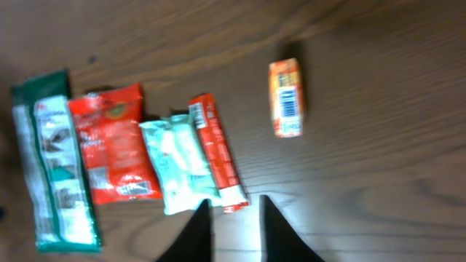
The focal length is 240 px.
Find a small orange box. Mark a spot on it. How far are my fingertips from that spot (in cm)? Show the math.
Where the fingertips would meet: at (230, 216), depth: about 9.5 cm
Small orange box: at (285, 84), depth: about 22.6 cm
Ahead = object depth - fingertip depth = 22.6 - 9.5 = 13.1 cm
Right of the fingertips: about 5.3 cm
Down from the fingertips: about -7.9 cm
Distance = sqrt(ahead^2 + right^2 + down^2) = sqrt(13.1^2 + 5.3^2 + (-7.9)^2) = 16.2 cm
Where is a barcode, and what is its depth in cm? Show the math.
Position in the image: (196, 109)
Edges: (194, 103), (200, 127)
Span in pixels = sqrt((200 - 194)^2 + (127 - 103)^2) = 25 px
Actual span: about 3.3 cm
Depth = focal length * actual span / span in pixels = 240 * 3.3 / 25 = 31.7 cm
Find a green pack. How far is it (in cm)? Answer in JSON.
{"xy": [67, 232], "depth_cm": 39.0}
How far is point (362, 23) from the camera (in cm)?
24.7
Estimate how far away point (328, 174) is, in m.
0.272
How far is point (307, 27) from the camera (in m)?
0.263
